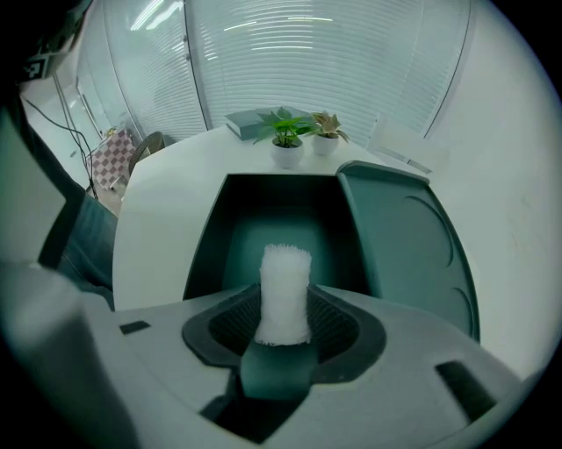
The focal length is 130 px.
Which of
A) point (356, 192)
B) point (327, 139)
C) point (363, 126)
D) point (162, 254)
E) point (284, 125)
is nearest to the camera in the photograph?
point (356, 192)

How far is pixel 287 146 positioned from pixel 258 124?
6.33 inches

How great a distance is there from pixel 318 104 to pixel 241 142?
369 mm

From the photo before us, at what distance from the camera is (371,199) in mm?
109

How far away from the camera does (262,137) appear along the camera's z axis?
0.16 metres

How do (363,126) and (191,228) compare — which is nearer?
(191,228)

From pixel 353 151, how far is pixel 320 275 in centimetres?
32.1

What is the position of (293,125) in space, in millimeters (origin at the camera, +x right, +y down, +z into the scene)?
(17, -142, 171)

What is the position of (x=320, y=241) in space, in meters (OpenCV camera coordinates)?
(0.047, 0.024, 0.155)

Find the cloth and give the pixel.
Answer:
(112, 157)

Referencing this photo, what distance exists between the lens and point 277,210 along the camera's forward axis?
0.579 ft

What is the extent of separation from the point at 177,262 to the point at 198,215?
0.07 metres

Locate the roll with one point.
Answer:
[285,294]

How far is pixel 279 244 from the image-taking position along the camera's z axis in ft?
0.51

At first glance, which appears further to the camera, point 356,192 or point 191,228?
point 191,228

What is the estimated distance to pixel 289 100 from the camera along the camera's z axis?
0.43 m

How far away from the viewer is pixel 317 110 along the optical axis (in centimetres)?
42.4

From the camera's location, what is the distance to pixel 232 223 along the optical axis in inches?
6.14

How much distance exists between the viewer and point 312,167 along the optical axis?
9.44 inches
